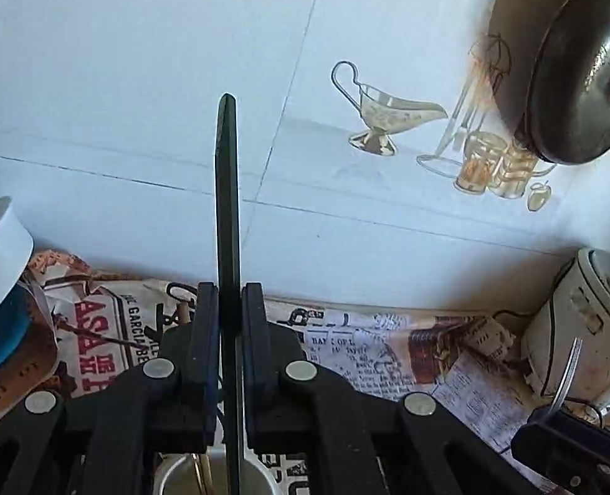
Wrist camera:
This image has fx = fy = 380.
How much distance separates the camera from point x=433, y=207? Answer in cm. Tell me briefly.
The distance from the camera to point x=433, y=207 is 43.8 cm.
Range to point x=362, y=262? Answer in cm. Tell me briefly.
The distance from the camera to point x=362, y=262 is 46.9 cm.
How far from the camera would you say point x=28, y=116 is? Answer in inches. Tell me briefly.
From where the picture was taken, point x=28, y=116 is about 10.8 in away.
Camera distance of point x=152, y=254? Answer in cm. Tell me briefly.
The estimated depth of point x=152, y=254 from the camera is 40.3 cm.
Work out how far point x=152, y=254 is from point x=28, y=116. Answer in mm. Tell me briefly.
A string stretched from point x=152, y=254 to point x=28, y=116 would measure 202 mm.
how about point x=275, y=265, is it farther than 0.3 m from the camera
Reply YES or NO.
YES.
